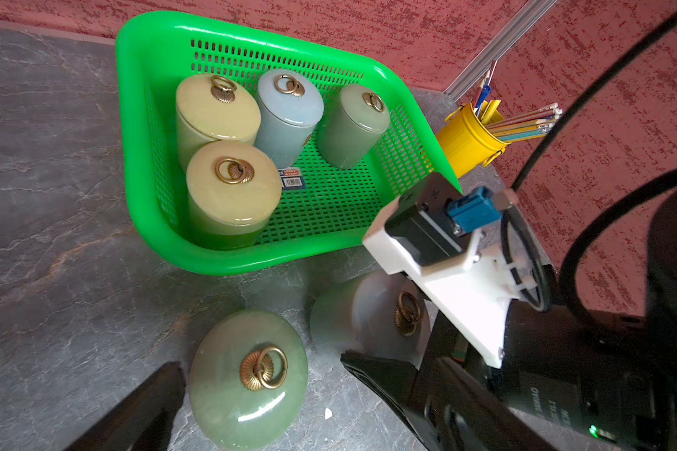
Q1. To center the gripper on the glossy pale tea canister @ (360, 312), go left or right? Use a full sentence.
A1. Relative to the end effector, the glossy pale tea canister @ (360, 312) falls on the right.

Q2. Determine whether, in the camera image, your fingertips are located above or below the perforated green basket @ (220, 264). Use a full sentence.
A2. The fingertips appear below the perforated green basket @ (220, 264) in the camera image.

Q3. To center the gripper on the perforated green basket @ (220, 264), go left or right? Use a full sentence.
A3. Relative to the end effector, the perforated green basket @ (220, 264) falls on the left.

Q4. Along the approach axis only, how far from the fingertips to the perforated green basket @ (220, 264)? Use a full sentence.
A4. The along-axis distance from the fingertips to the perforated green basket @ (220, 264) works out to 8.8 cm.

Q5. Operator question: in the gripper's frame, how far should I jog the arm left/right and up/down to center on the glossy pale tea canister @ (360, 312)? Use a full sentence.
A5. To line the gripper up with the glossy pale tea canister @ (360, 312) in its own frame, it should move 4.2 cm right and 5.8 cm down.

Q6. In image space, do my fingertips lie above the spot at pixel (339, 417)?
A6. Yes.

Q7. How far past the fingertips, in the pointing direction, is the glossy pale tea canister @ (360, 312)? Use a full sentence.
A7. The fingertips would come level with the glossy pale tea canister @ (360, 312) after a forward move of 8.8 cm.

